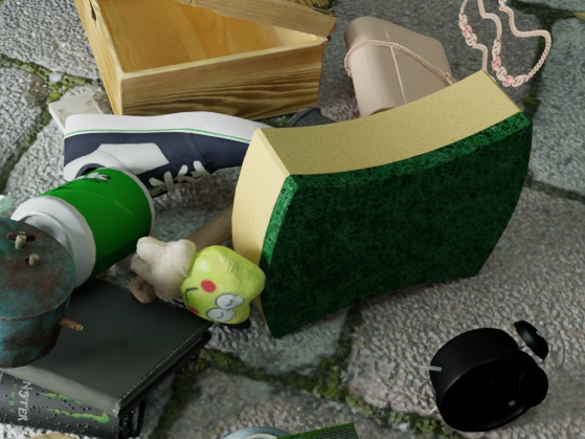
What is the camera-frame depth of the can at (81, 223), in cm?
88.6
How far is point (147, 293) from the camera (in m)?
0.891
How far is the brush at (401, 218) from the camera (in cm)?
85.7
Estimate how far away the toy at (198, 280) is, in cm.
82.1
